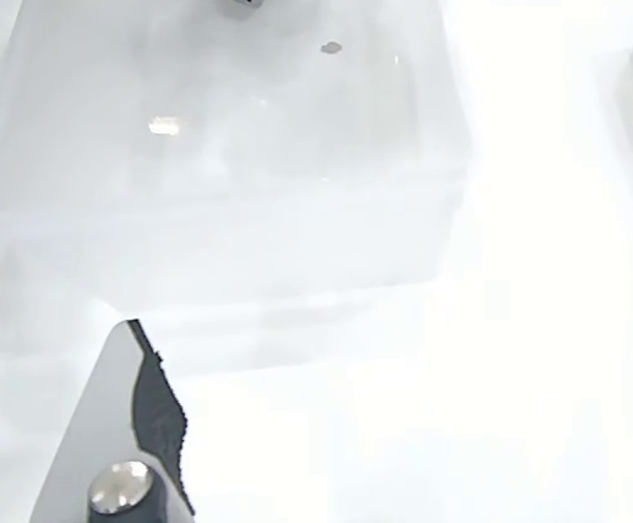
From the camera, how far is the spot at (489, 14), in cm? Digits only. 39.1
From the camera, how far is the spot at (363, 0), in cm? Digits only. 40.7
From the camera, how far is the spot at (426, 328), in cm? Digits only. 29.5
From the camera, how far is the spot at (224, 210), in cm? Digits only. 24.5
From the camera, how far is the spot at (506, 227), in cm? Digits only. 31.3
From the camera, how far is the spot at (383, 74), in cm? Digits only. 37.4
